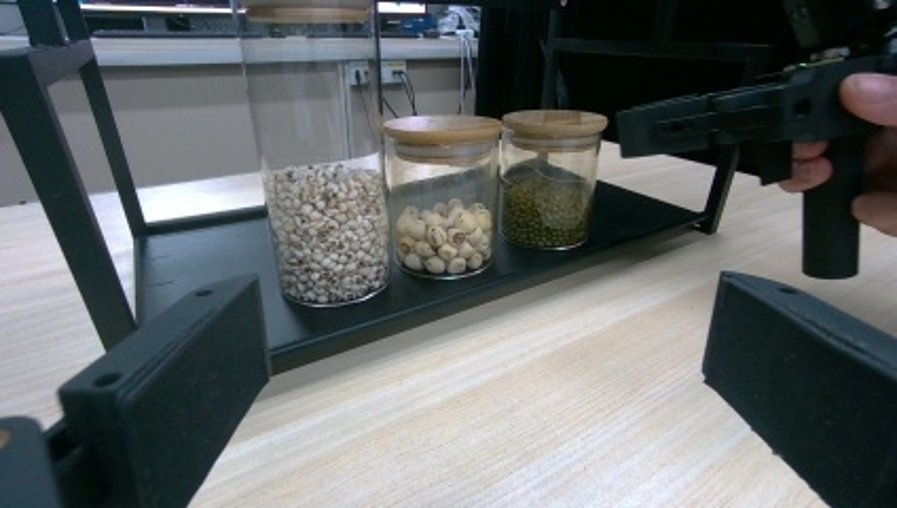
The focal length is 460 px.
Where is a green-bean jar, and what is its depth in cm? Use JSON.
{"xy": [548, 136], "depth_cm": 31.9}
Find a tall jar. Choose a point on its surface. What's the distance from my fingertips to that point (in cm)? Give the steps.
Where the fingertips would meet: pixel (487, 284), depth: about 11.4 cm
Tall jar: pixel (312, 85), depth: about 21.6 cm
Ahead = object depth - fingertip depth = 21.6 - 11.4 = 10.2 cm
Right of the fingertips: about -7.4 cm
Down from the fingertips: about -8.7 cm
Straight-line distance = sqrt(ahead^2 + right^2 + down^2) = sqrt(10.2^2 + (-7.4)^2 + (-8.7)^2) = 15.3 cm
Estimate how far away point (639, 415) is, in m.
0.211
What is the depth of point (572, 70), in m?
1.246
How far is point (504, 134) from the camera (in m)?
0.342
